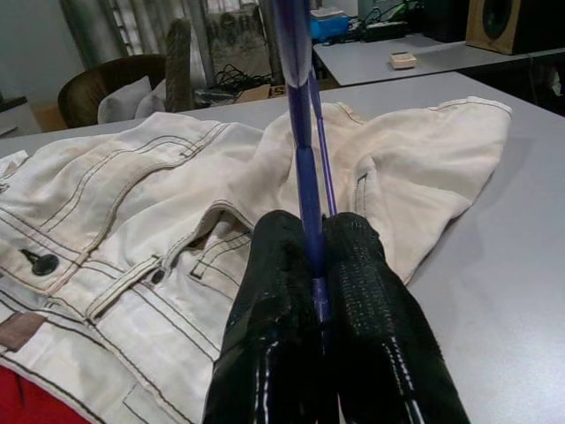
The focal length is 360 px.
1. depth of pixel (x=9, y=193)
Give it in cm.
26.3cm
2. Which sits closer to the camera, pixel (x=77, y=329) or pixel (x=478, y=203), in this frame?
pixel (x=77, y=329)
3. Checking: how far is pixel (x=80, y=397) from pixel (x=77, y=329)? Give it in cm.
5.1cm
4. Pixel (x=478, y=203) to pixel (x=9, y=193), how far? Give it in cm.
35.5cm
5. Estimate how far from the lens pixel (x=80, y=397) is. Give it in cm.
16.6cm
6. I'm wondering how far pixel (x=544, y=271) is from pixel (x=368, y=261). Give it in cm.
19.5cm
